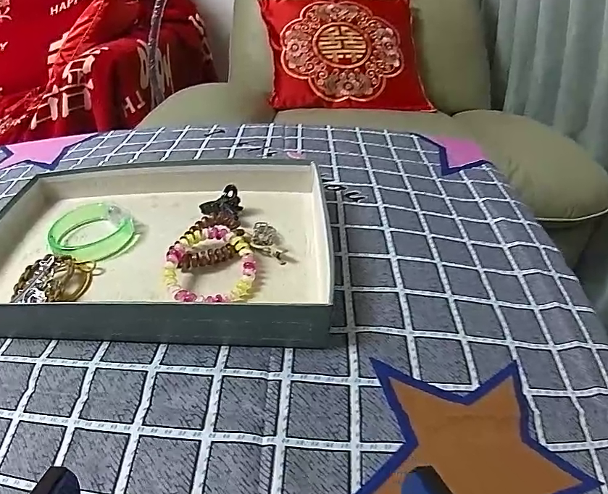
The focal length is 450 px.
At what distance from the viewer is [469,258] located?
36.8 centimetres

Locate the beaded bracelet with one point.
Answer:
[214,272]

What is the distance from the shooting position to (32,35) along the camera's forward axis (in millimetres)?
1332

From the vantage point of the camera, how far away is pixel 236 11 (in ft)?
4.021

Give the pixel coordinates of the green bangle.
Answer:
(95,229)

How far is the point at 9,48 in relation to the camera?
4.378 ft

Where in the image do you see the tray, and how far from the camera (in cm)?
[135, 323], 25.1 cm

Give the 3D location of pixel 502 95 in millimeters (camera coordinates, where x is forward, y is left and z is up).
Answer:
(1270, -632, 508)

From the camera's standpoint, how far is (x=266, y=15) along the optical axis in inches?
43.84

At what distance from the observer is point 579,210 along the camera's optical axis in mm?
750

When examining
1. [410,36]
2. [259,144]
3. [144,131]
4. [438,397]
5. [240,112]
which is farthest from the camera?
[410,36]

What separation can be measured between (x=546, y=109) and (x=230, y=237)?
44.37 inches

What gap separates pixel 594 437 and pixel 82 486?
0.992 ft

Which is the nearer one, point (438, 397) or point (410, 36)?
point (438, 397)

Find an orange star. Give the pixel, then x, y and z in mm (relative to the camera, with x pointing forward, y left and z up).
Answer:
(475,439), at (218, -99, -100)

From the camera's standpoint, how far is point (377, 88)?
3.456ft

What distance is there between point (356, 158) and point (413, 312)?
26.5 cm

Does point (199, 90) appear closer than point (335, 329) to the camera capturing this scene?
No

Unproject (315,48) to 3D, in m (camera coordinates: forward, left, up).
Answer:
(1.057, -0.044, 0.509)

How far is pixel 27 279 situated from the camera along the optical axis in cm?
28.7

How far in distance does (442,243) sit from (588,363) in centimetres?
16.1
